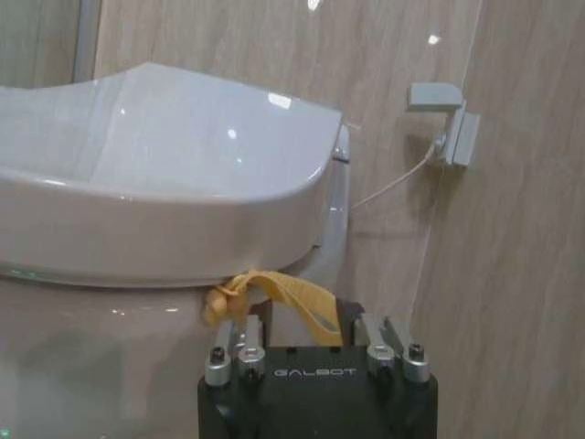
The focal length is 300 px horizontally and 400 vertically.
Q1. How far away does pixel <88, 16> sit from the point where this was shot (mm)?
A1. Roughly 817 mm from the viewpoint.

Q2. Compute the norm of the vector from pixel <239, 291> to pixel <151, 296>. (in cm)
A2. Approximately 5.8 cm.

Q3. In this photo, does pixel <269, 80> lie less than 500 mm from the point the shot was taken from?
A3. no

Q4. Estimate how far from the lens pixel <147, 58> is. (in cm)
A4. The depth is 80.6 cm.

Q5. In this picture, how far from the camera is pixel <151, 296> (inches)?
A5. Pixel <151, 296> sits about 7.7 in away.

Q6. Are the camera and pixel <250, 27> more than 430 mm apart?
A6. yes

